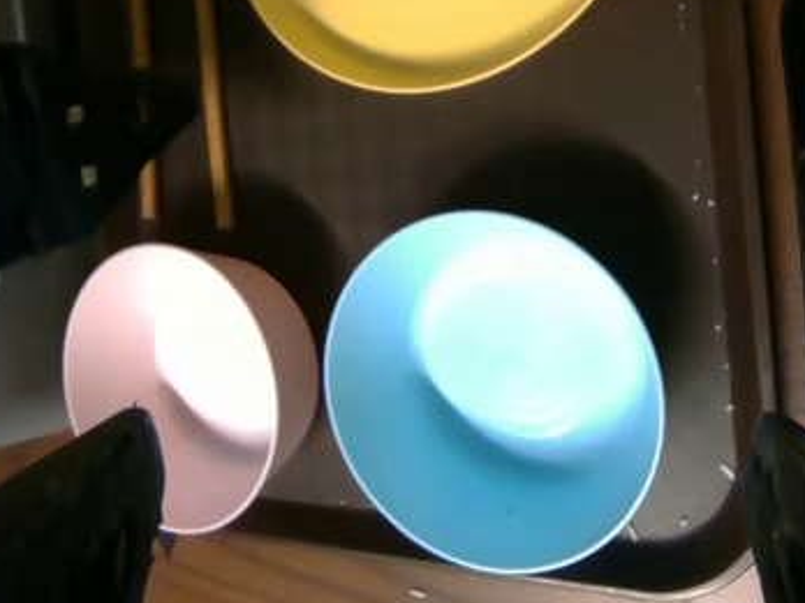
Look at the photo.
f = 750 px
Operator: In this image, is the blue bowl narrower than 8 inches? Reply YES or NO.
Robot: YES.
Operator: Please tell me the depth of the dark brown serving tray at column 597, row 144 as seen from the camera. I need it in inches. No need to be exact. Spell it out.
Robot: Eleven inches.
Operator: Q: distance between the dark brown serving tray at column 597, row 144 and the blue bowl at column 489, row 370? I need it in inches. No need to be exact. Spell it out.
Robot: Four inches.
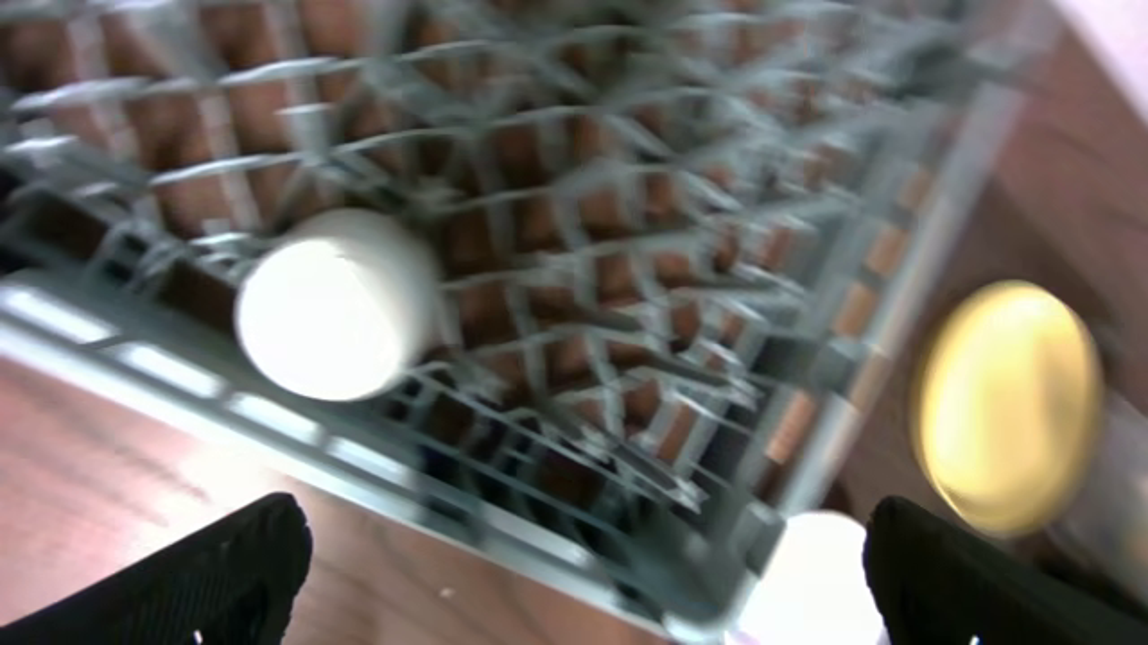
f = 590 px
Operator: In this image, is the small white cup at column 336, row 307 narrower than 4 inches? Reply YES or NO.
Robot: YES.
Operator: Please tell me the depth of the small white cup at column 336, row 307 as seen from the camera. I need it in inches. No need to be exact. Spell it out.
Robot: Eight inches.
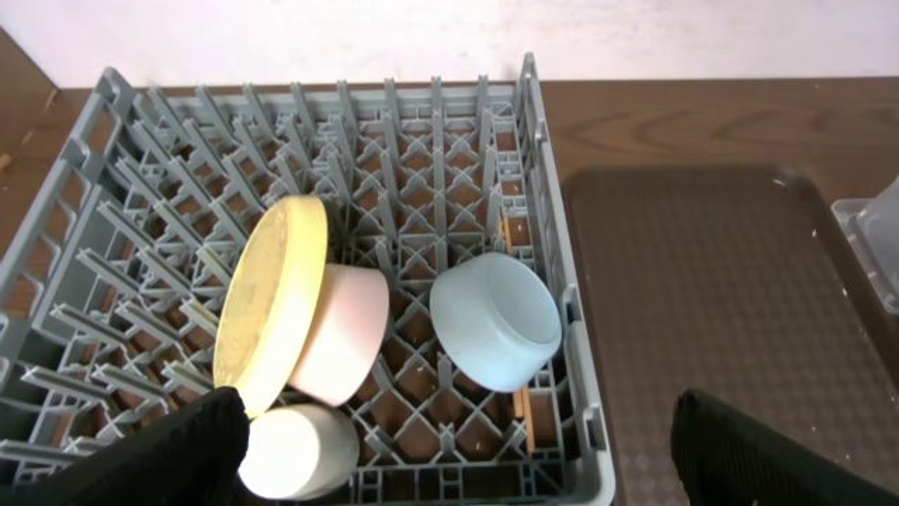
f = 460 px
Operator: Please tell me the depth of the dark brown serving tray as seen from the camera. I need it in inches. No need to be exact. Spell it out.
Robot: Nineteen inches.
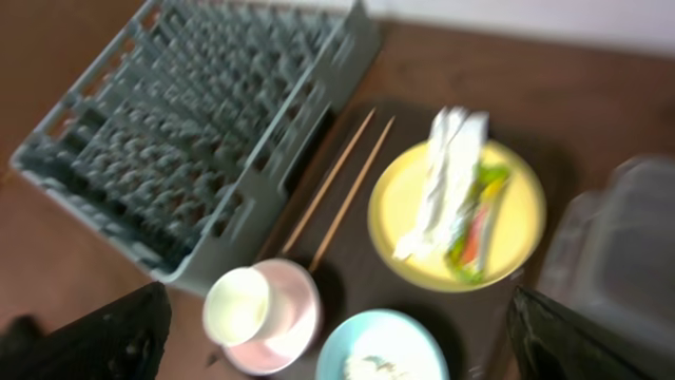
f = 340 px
Operator: Please tell me the depth of the small white cup as seen from the camera. I need it in inches. No need to be exact. Spell it out.
Robot: Fifteen inches.
